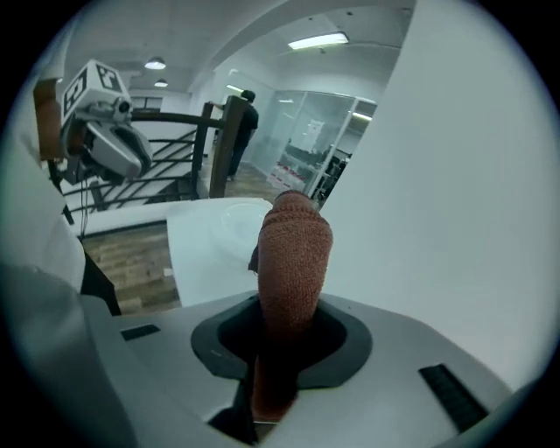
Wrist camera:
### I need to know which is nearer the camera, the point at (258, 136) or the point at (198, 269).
the point at (198, 269)

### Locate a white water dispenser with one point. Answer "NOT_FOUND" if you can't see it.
NOT_FOUND

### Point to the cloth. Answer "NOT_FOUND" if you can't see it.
(295, 254)

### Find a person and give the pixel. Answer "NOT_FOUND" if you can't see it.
(248, 117)

